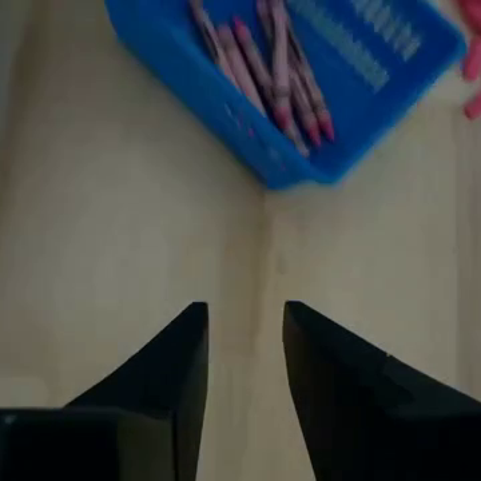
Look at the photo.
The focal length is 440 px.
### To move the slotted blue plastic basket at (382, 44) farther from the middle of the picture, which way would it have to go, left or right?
right

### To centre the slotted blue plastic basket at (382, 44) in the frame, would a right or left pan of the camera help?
right

